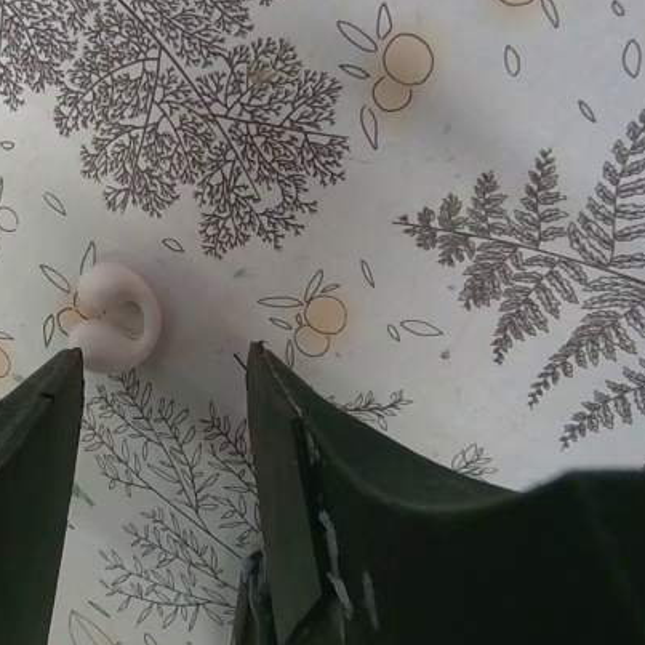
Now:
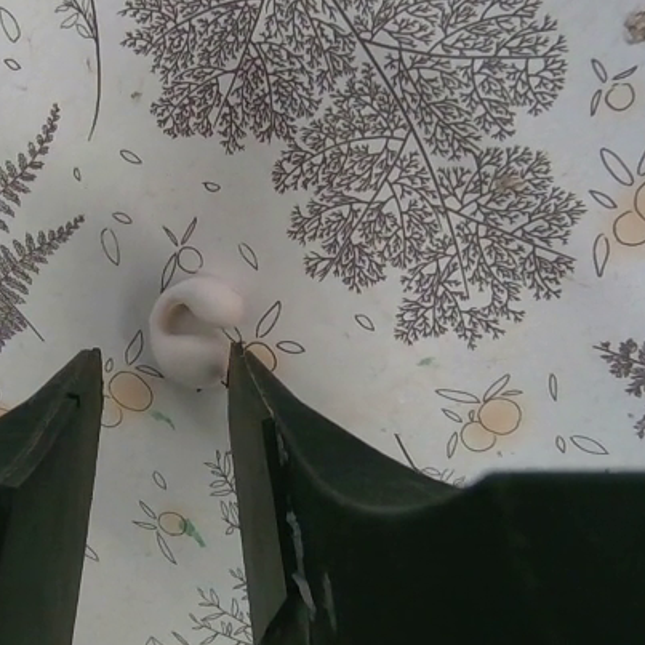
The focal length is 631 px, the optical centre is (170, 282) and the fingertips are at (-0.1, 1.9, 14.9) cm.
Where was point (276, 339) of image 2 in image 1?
[99, 280]
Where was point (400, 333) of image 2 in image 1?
[209, 249]
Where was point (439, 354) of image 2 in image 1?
[250, 262]
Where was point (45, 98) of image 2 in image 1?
out of view
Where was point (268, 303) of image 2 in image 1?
[83, 246]
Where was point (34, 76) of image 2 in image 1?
out of view
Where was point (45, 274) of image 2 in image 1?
out of view
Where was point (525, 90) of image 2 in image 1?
out of view
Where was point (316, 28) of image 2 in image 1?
out of view
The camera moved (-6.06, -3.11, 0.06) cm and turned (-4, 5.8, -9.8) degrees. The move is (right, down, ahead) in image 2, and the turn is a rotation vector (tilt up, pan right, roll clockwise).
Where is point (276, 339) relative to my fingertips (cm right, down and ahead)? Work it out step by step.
Same point in image 1: (99, 280)
Lens distortion: small
Corrected for the turn = (99, 280) rotated by (4, -5.8, 9.8) degrees = (39, 218)
Shift in x = 39 - 276 = -237 px
Pixels from centre = 39 - 170 = -131 px
Depth = (focal length · move right - pixels from centre · move ahead) / shift = (631 · (-6.06) - (-131) · 0.06) / (-237) = (-3823.86 - (-7.86)) / (-237) = -3816 / (-237) = 16.1 cm
Right of the camera = (x - centre x) · depth / focal length = (276 - 170) · 16.1 / 631 = 2.7 cm
Down from the camera = (y - centre y) · depth / focal length = (339 - 282) · 16.1 / 631 = 1.5 cm
Offset = (right, down, depth) - fingertips = (2.7, 1.5, 16.1) - (-0.1, 1.9, 14.9) = (2.8, -0.4, 1.2) cm
Between the fingers? maybe
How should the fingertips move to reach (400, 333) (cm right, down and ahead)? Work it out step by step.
Same point in image 1: (209, 249)
Lens distortion: small
Corrected for the turn = (209, 249) rotated by (4, -5.8, 9.8) degrees = (154, 207)
Shift in x = 154 - 400 = -246 px
Pixels from centre = 154 - 170 = -16 px
Depth = (focal length · move right - pixels from centre · move ahead) / shift = (631 · (-6.06) - (-16) · 0.06) / (-246) = (-3823.86 - (-0.96)) / (-246) = -3822.9 / (-246) = 15.5 cm
Right of the camera = (x - centre x) · depth / focal length = (400 - 170) · 15.5 / 631 = 5.6 cm
Down from the camera = (y - centre y) · depth / focal length = (333 - 282) · 15.5 / 631 = 1.3 cm
Offset = (right, down, depth) - fingertips = (5.6, 1.3, 15.5) - (-0.1, 1.9, 14.9) = (5.7, -0.6, 0.6) cm
Between the fingers? no
